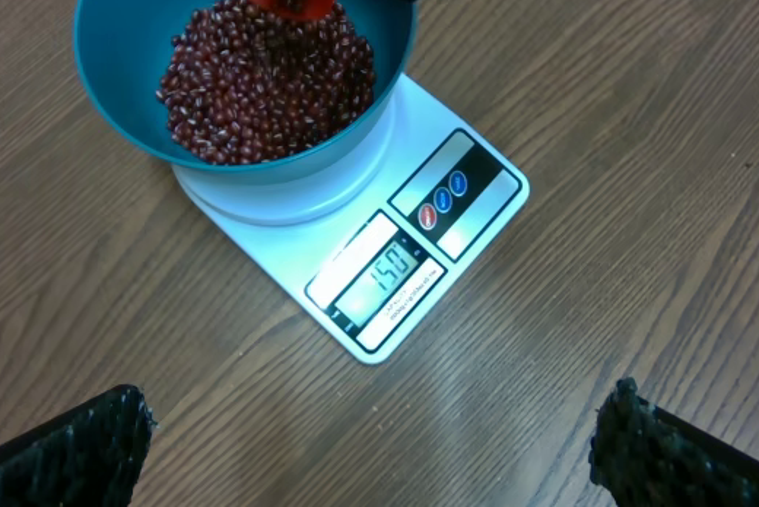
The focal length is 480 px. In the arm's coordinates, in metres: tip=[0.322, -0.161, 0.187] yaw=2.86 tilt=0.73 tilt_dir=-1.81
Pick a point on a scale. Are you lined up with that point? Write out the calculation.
Scale: at (367, 234)
Where the gripper would land if lowered straight down: (388, 389)
Gap right in the image ≈ -0.013 m
Gap up in the image ≈ 0.088 m
Image right, in the arm's axes = (cos(yaw), sin(yaw)) = (cos(2.86), sin(2.86)) = (-0.961, 0.278)
Image up, in the arm's axes = (-sin(yaw), cos(yaw)) = (-0.278, -0.961)
Move = gap right · image right + gap up · image up = -0.013 · (-0.961, 0.278) + 0.088 · (-0.278, -0.961) = (-0.012, -0.088) m
Goal = tip + move = (0.322, -0.161) + (-0.012, -0.088) = (0.310, -0.249) m
Length of the move = √((-0.012)² + (-0.088)²) = 0.089 m
Lined up (within 0.02 m)? 0.089 ≥ 0.02, so no
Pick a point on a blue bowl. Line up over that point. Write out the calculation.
Blue bowl: at (133, 12)
Where the gripper would land if lowered straight down: (388, 389)
Gap right in the image ≈ -0.141 m
Gap up in the image ≈ 0.199 m
Image right, in the arm's axes = (cos(yaw), sin(yaw)) = (cos(2.86), sin(2.86)) = (-0.961, 0.278)
Image up, in the arm's axes = (-sin(yaw), cos(yaw)) = (-0.278, -0.961)
Move = gap right · image right + gap up · image up = -0.141 · (-0.961, 0.278) + 0.199 · (-0.278, -0.961) = (0.080, -0.230) m
Goal = tip + move = (0.322, -0.161) + (0.080, -0.230) = (0.402, -0.391) m
Length of the move = √(0.080² + (-0.230)²) = 0.244 m
Lined up to begin with (within 0.02 m)? 0.244 ≥ 0.02, so no
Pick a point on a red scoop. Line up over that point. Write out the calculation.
Red scoop: at (295, 5)
Where the gripper would land if lowered straight down: (388, 389)
Gap right in the image ≈ -0.043 m
Gap up in the image ≈ 0.175 m
Image right, in the arm's axes = (cos(yaw), sin(yaw)) = (cos(2.86), sin(2.86)) = (-0.961, 0.278)
Image up, in the arm's axes = (-sin(yaw), cos(yaw)) = (-0.278, -0.961)
Move = gap right · image right + gap up · image up = -0.043 · (-0.961, 0.278) + 0.175 · (-0.278, -0.961) = (-0.007, -0.180) m
Goal = tip + move = (0.322, -0.161) + (-0.007, -0.180) = (0.315, -0.341) m
Length of the move = √((-0.007)² + (-0.180)²) = 0.180 m
Lined up to begin with (within 0.02 m)? 0.180 ≥ 0.02, so no
